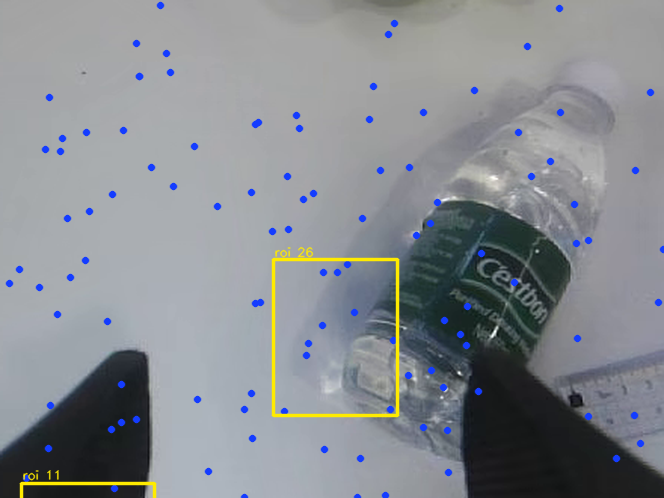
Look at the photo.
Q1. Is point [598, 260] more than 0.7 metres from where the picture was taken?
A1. No

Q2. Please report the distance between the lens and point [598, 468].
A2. 0.086 metres

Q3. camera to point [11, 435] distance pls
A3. 0.309 metres

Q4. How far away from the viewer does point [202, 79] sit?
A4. 0.371 metres

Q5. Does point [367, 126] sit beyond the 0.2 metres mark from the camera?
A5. Yes

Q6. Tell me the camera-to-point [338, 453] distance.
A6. 0.309 metres

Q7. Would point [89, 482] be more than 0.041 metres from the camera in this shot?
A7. Yes

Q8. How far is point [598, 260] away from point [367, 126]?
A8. 0.122 metres

